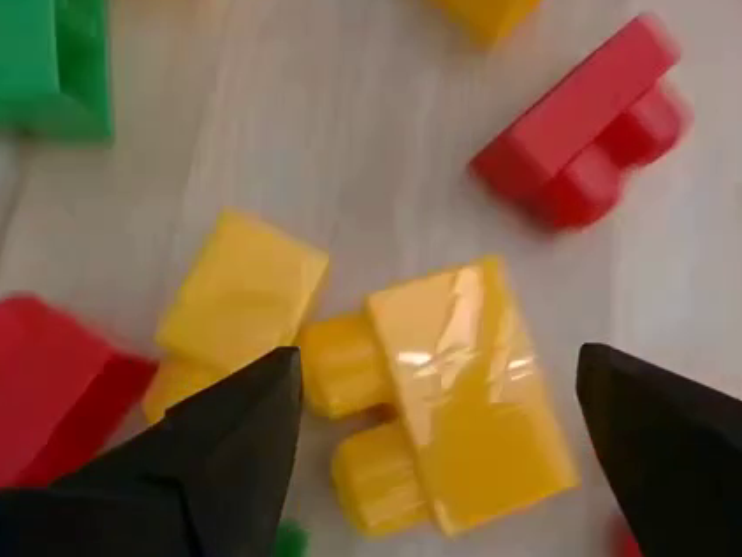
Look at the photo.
Would going 6cm forward leave the gripper's fingertips short of the yellow brick at 456,392? no
For the gripper to reach the yellow brick at 456,392, is the correct image-space direction down or up? down
